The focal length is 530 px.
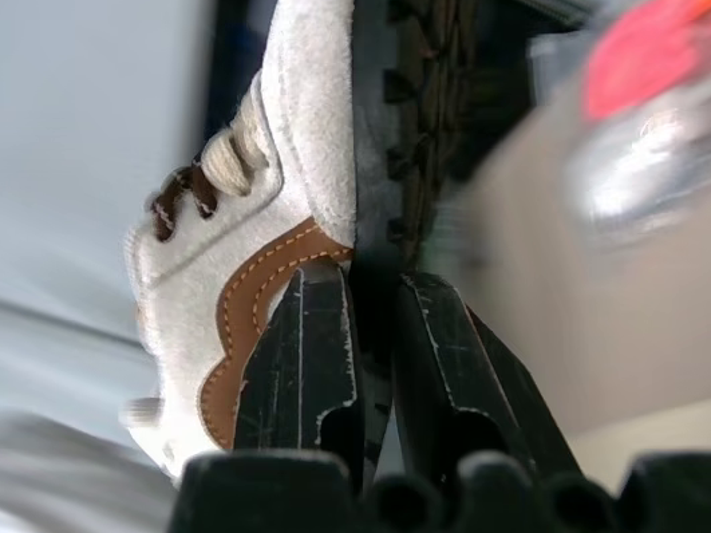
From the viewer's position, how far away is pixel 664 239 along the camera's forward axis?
349 mm

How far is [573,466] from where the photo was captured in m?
0.068

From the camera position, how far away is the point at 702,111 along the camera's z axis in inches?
12.81

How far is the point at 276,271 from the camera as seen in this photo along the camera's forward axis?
0.111 metres

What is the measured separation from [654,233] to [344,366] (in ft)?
1.165

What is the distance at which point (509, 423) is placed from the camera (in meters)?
0.065

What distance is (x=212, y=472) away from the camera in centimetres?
5.5

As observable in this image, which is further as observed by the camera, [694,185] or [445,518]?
[694,185]

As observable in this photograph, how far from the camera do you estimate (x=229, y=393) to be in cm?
11.9

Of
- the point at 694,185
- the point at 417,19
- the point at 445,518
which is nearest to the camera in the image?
the point at 445,518

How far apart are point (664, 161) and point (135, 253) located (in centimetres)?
33.4

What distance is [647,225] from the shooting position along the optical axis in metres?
0.362

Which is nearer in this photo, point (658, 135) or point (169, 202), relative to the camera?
point (169, 202)

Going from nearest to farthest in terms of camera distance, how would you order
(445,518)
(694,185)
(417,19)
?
(445,518) < (417,19) < (694,185)

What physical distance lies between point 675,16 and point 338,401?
410 mm

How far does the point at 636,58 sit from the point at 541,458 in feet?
1.305

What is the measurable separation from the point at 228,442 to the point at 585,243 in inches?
14.55

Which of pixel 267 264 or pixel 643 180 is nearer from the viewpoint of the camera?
pixel 267 264

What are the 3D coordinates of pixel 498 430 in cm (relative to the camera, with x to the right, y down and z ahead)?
(1.7, 1.9, 6.4)

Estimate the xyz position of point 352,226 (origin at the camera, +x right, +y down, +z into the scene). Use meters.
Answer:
(-0.001, -0.008, 0.101)

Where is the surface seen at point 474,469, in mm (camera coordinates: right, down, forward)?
(13, 22, 60)

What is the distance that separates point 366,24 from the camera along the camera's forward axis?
0.091m

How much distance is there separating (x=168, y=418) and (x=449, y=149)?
93 mm
